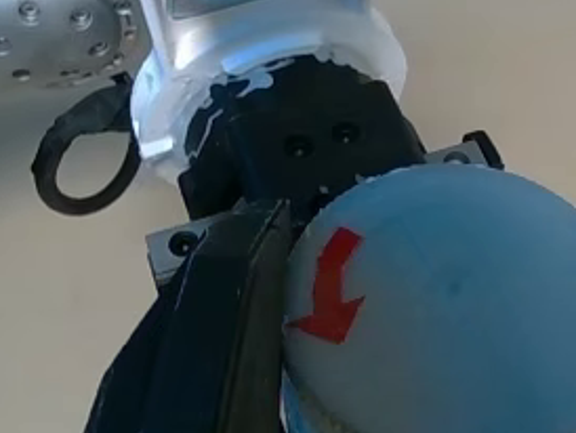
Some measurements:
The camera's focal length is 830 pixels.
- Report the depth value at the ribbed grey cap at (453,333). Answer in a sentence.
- The scene depth at the ribbed grey cap at (453,333) is 4.3 in.
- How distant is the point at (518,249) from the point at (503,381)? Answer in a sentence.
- The point at (503,381) and the point at (518,249) are 0.8 in apart.
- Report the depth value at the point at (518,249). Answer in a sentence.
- From the lens, the point at (518,249) is about 4.5 in away.
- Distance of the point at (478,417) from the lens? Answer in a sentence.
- Measured from the camera, the point at (478,417) is 4.1 in away.
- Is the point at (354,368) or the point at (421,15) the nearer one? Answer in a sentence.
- Of the point at (421,15) and the point at (354,368), the one nearer the lens is the point at (354,368).
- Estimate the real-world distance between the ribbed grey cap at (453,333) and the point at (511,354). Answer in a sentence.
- The vector from the ribbed grey cap at (453,333) to the point at (511,354) has a length of 0.3 in.
